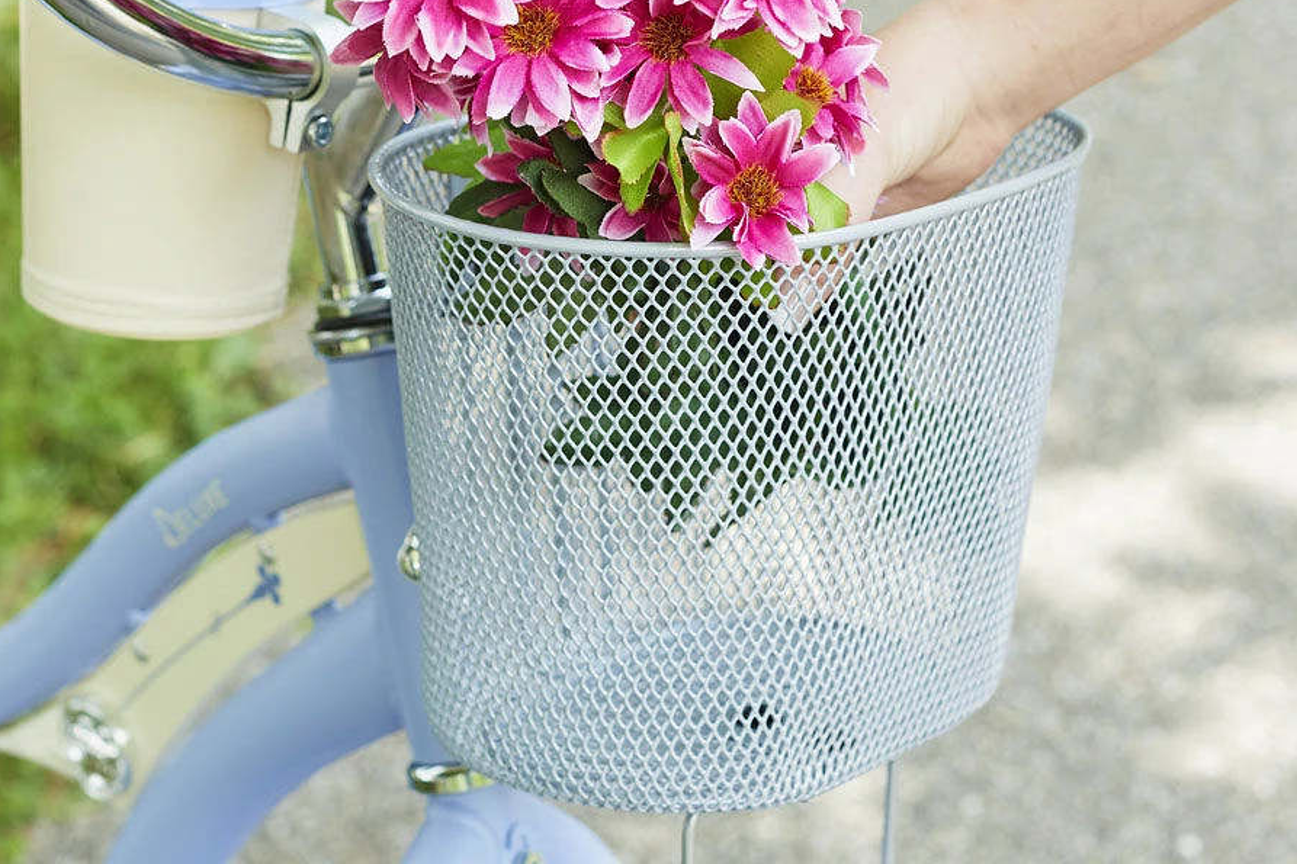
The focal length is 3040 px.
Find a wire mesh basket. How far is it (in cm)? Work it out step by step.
Pixel: (721, 485)
Edge pixels: (424, 613), (1052, 340)
Apparent span = sqrt((1052 - 424)**2 + (613 - 340)**2) = 685 px
Physical span ~ 23.1 cm
Depth = focal length * physical span / apparent span = 3040 * 23.1 / 685 = 102.5 cm
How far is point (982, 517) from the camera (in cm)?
107.0
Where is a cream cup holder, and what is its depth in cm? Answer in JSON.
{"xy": [163, 141], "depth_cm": 116.2}
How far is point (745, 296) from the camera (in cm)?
97.9
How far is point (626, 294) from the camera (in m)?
0.98
